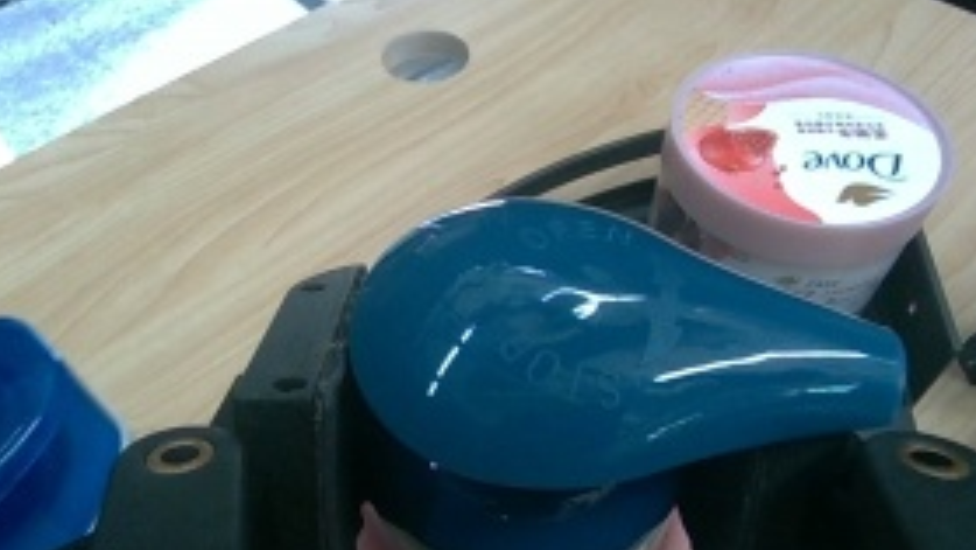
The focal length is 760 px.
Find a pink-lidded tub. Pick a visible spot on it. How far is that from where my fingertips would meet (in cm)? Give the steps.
Where the fingertips would meet: at (505, 355), depth ≈ 11.4 cm
Pink-lidded tub: at (802, 176), depth ≈ 25.5 cm
Forward = object depth - fingertip depth = 25.5 - 11.4 = 14.1 cm
Right of the fingertips ≈ 11.2 cm
Down from the fingertips ≈ -5.1 cm
Distance = √(forward² + right² + down²) = √(14.1² + 11.2² + (-5.1)²) = 18.7 cm
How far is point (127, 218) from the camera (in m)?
0.360
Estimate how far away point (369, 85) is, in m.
0.414
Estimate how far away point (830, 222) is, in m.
0.242
